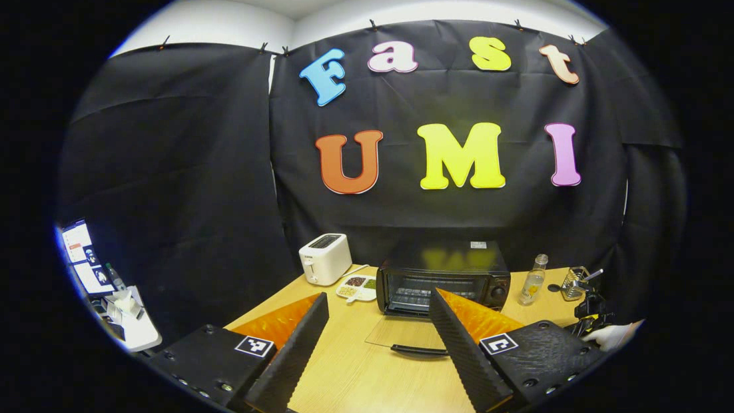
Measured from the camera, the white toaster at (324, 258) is 68.0 cm away.
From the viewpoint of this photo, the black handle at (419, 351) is 36.6 cm away.
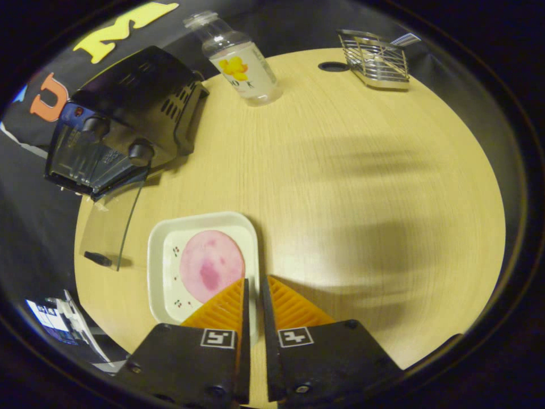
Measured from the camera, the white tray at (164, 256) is 17.3 cm away.
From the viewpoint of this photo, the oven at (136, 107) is 13.8 cm away.
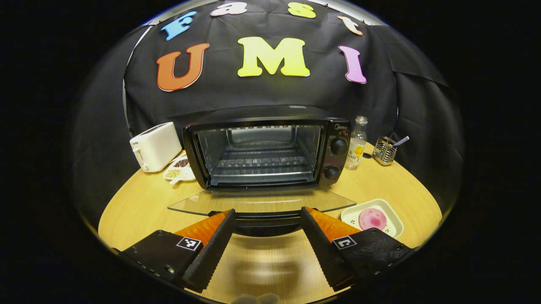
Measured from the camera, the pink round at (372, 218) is 19.3 cm away.
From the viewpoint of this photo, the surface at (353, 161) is 34.9 cm away.
